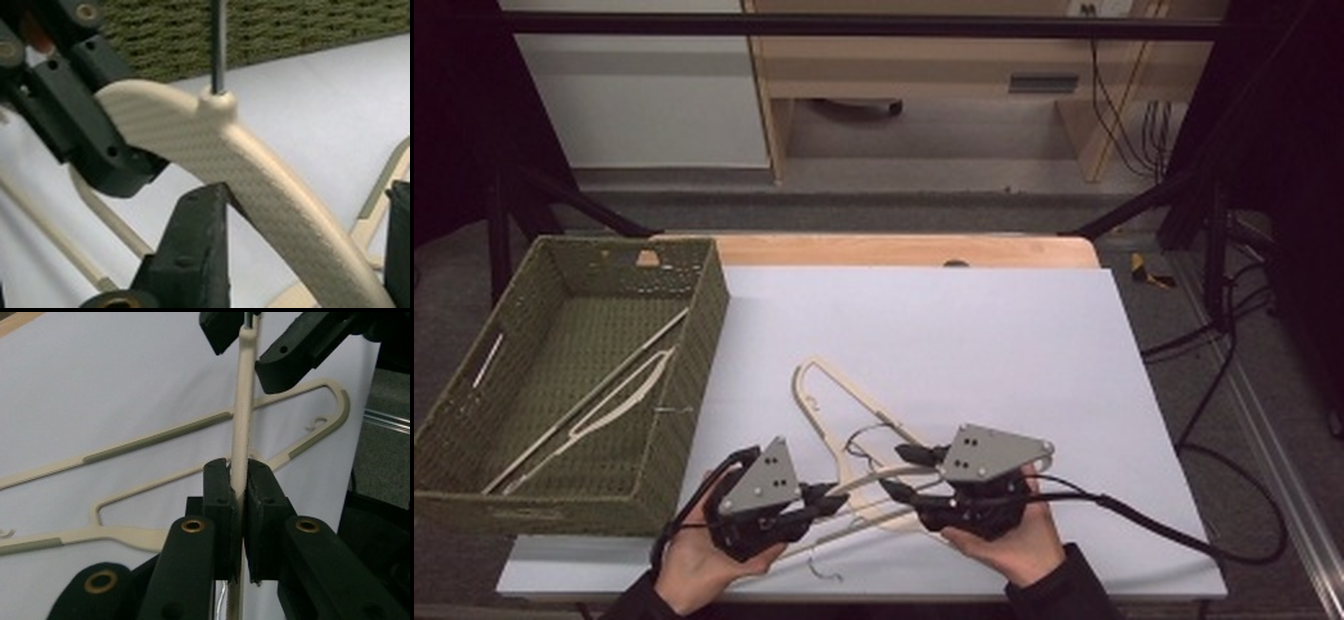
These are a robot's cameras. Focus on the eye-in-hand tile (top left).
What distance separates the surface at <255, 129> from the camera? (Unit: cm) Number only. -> 33.9
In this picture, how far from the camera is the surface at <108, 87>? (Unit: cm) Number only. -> 14.7
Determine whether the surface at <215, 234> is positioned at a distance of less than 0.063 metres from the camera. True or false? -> False.
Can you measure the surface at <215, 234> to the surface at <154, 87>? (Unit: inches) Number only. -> 2.3
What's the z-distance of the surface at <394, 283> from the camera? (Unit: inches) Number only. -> 4.0
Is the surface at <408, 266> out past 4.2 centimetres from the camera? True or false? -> True.
